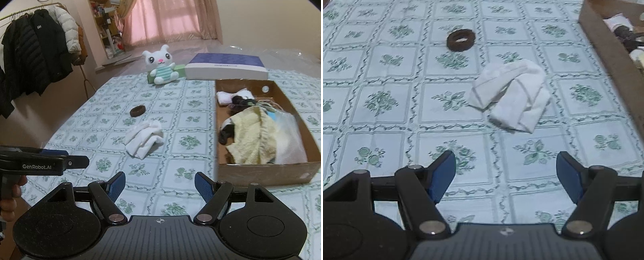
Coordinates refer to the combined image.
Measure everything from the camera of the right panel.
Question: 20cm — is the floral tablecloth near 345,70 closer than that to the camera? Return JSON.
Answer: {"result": false}

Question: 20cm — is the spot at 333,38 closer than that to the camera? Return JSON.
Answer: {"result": false}

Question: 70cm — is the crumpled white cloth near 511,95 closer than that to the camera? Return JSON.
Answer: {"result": true}

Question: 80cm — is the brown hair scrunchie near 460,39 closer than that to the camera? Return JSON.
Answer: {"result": true}

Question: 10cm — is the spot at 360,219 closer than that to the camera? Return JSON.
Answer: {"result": true}

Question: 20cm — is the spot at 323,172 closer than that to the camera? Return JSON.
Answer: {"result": false}

